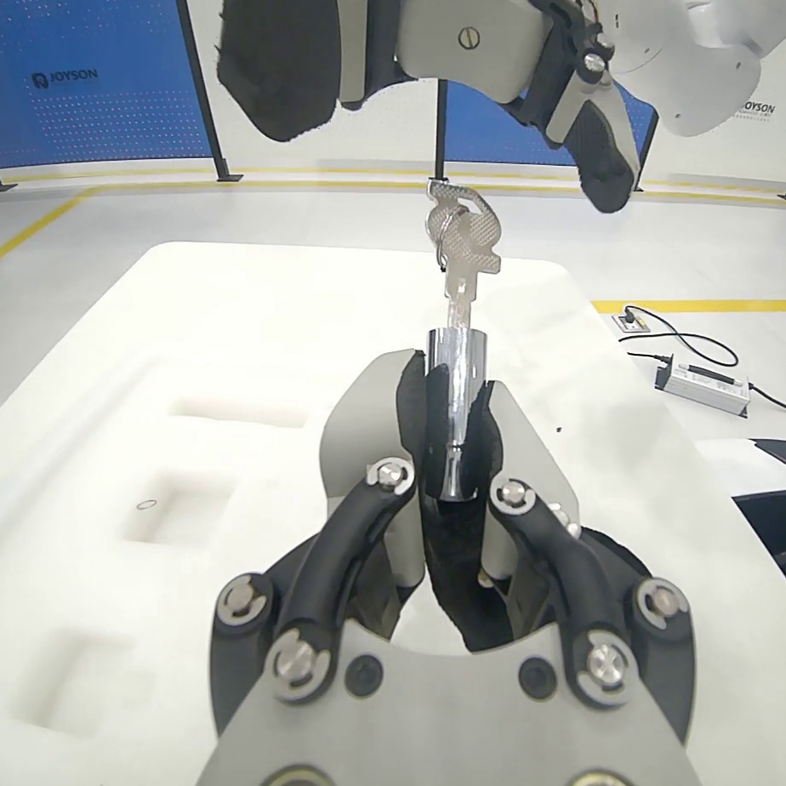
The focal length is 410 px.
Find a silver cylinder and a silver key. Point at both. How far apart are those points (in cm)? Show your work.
Silver cylinder: at (456, 350), depth ≈ 11.6 cm
Silver key: at (464, 234), depth ≈ 13.1 cm
Gap across the image ≈ 3.9 cm
Depth gap = 13.1 - 11.6 = 1.5 cm
Distance = √(gap across the image² + depth gap²) = √(3.9² + 1.5²) = 4.2 cm
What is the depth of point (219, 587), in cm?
19.8
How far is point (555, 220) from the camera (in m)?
2.494
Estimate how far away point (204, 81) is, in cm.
227.2
